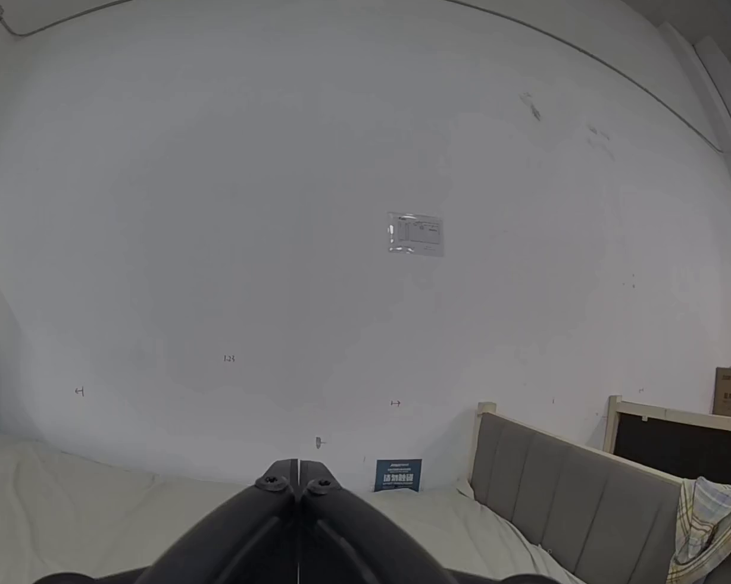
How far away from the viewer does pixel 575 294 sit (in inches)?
56.19

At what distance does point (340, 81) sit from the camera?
4.493ft

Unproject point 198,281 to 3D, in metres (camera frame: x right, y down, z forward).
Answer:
(-0.604, -0.046, 1.129)

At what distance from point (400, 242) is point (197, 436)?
1051 millimetres

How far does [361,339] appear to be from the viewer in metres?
1.21

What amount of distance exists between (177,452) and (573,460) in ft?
4.12

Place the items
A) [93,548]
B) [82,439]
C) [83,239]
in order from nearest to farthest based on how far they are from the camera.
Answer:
[93,548] → [82,439] → [83,239]

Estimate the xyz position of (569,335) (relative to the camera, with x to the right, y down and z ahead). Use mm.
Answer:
(947, 173, 1387)

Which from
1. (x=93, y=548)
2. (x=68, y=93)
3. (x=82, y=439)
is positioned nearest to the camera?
(x=93, y=548)

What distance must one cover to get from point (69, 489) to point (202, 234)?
39.87 inches

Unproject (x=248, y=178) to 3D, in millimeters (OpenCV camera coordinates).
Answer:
(-440, -452, 1223)

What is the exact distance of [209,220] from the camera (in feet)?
3.84

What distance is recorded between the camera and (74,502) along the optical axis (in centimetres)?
55.6

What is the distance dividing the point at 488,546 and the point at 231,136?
1.66 meters

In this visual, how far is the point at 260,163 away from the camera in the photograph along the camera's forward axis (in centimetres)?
124.1

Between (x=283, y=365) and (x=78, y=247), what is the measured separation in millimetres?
1014

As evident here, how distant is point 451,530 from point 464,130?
1.56 metres

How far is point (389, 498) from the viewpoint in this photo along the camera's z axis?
3.386 feet

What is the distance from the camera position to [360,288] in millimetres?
1237

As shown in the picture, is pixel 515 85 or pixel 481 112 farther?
pixel 515 85

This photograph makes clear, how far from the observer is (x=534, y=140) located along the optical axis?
153.6 cm

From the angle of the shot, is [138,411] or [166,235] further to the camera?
[166,235]

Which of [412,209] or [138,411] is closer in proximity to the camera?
[138,411]
